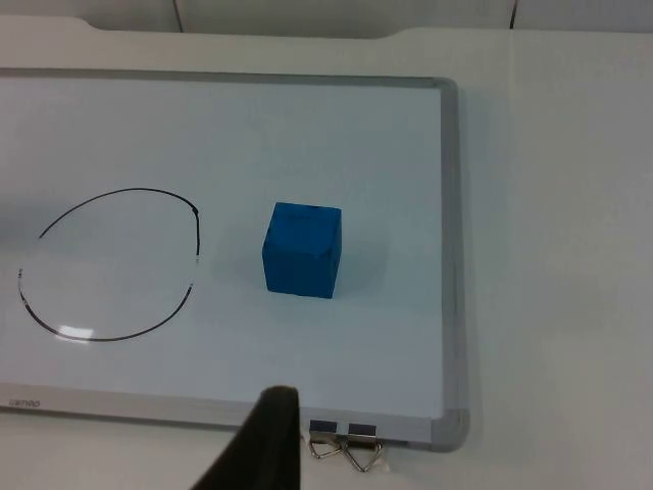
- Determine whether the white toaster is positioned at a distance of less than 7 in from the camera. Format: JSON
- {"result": null}
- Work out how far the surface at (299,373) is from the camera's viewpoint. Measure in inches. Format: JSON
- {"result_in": 16.7}
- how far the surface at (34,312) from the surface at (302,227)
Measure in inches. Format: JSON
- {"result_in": 8.4}
